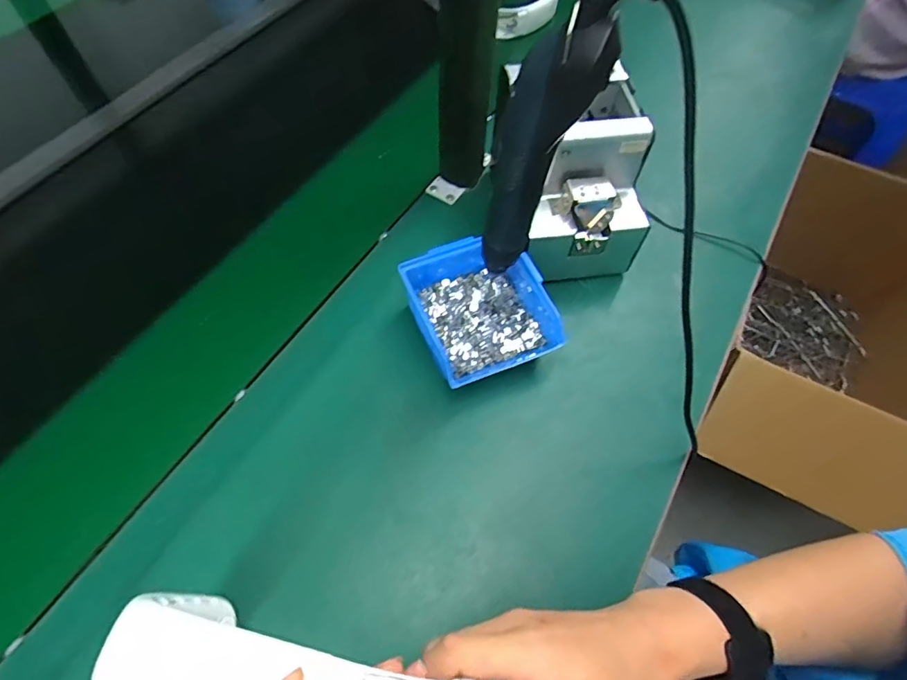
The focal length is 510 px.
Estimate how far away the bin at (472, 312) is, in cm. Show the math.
Edges: (451, 242), (506, 370)
Actual span ≈ 13.9 cm
Span in the image = sqrt((506 - 451)^2 + (370 - 242)^2) = 139 px
Depth = focal length * actual span / span in the image = 510 * 13.9 / 139 = 51.0 cm
